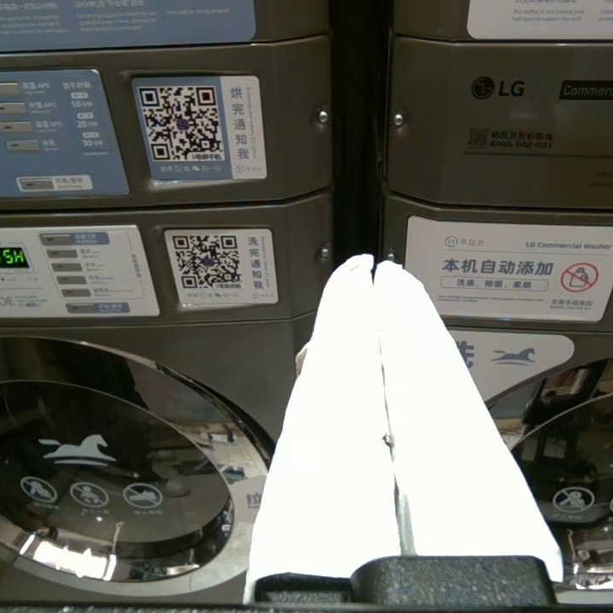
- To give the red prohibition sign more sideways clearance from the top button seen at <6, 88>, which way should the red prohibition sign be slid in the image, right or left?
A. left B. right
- B
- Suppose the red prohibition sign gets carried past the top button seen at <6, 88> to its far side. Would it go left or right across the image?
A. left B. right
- A
